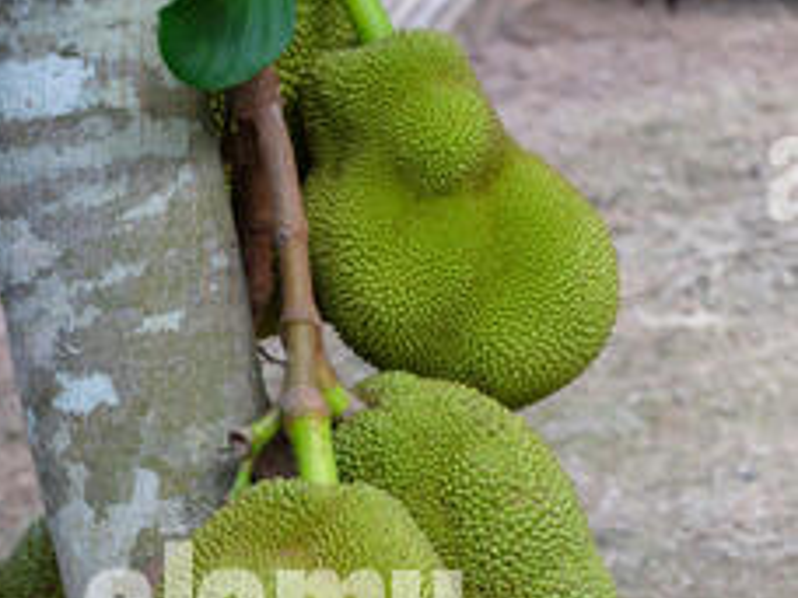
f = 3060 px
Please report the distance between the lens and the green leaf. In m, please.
2.22 m
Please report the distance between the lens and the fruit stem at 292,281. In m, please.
2.33 m
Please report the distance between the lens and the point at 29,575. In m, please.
2.58 m
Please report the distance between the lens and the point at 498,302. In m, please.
2.37 m
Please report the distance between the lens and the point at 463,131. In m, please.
2.36 m
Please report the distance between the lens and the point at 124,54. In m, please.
2.27 m
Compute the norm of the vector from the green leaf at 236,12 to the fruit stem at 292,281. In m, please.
0.21 m
